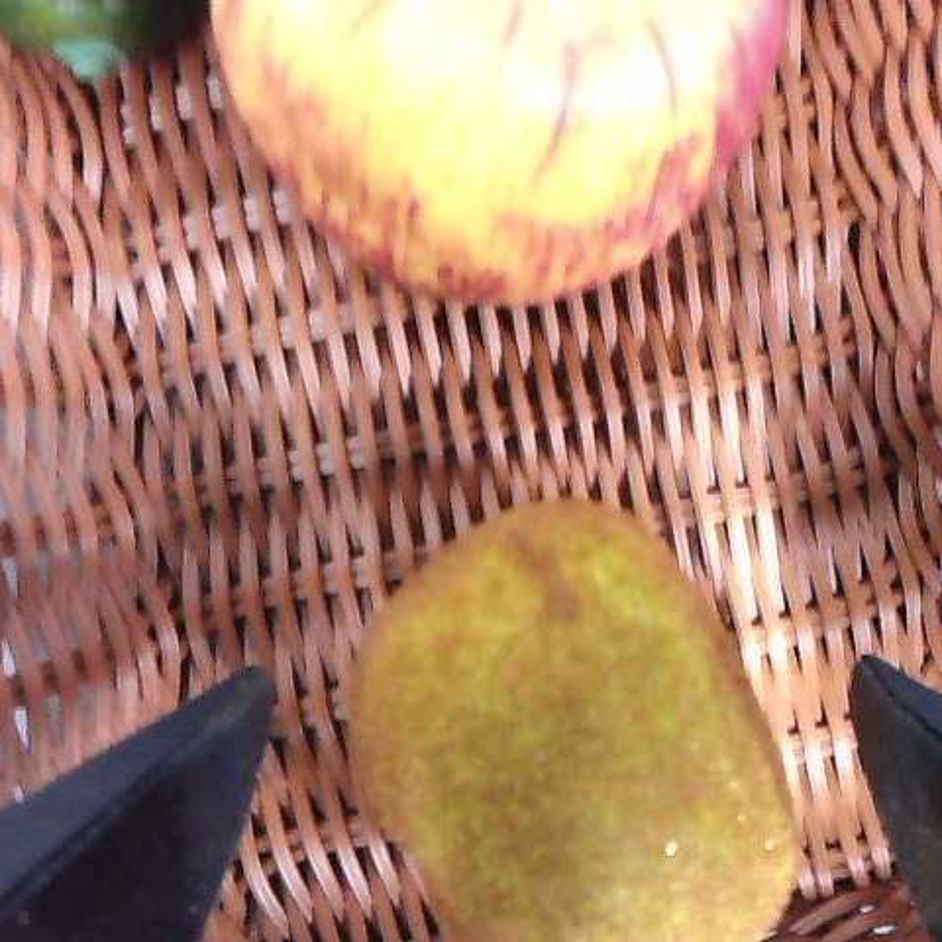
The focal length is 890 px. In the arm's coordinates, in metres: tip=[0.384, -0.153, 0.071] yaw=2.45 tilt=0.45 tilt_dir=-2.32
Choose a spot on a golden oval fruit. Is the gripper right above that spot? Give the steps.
Golden oval fruit: at (570, 729)
Spot straight below the gripper: (571, 686)
Offset right in the picture ≈ 0.000 m
Offset up in the picture ≈ -0.003 m
Picture right, in the arm's axes = (cos(yaw), sin(yaw)) = (cos(2.45), sin(2.45)) = (-0.770, 0.638)
Picture up, in the arm's axes = (-sin(yaw), cos(yaw)) = (-0.638, -0.770)
Move = offset right × picture right + offset up × picture up = 0.000 × (-0.770, 0.638) + (-0.003) × (-0.638, -0.770) = (0.002, 0.002) m
Target = tip + move = (0.384, -0.153) + (0.002, 0.002) = (0.386, -0.151) m
Distance to move = √(0.002² + 0.002²) = 0.003 m
Lined up (within 0.02 m)? 0.003 < 0.02, so yes
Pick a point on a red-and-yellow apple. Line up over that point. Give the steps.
Red-and-yellow apple: at (501, 118)
Spot straight below the gripper: (571, 686)
Offset right in the picture ≈ -0.007 m
Offset up in the picture ≈ 0.064 m
Picture right, in the arm's axes = (cos(yaw), sin(yaw)) = (cos(2.45), sin(2.45)) = (-0.770, 0.638)
Picture up, in the arm's axes = (-sin(yaw), cos(yaw)) = (-0.638, -0.770)
Move = offset right × picture right + offset up × picture up = -0.007 × (-0.770, 0.638) + 0.064 × (-0.638, -0.770) = (-0.035, -0.054) m
Target = tip + move = (0.384, -0.153) + (-0.035, -0.054) = (0.349, -0.207) m
Distance to move = √((-0.035)² + (-0.054)²) = 0.064 m
Lined up before moving (within 0.02 m)? 0.064 ≥ 0.02, so no
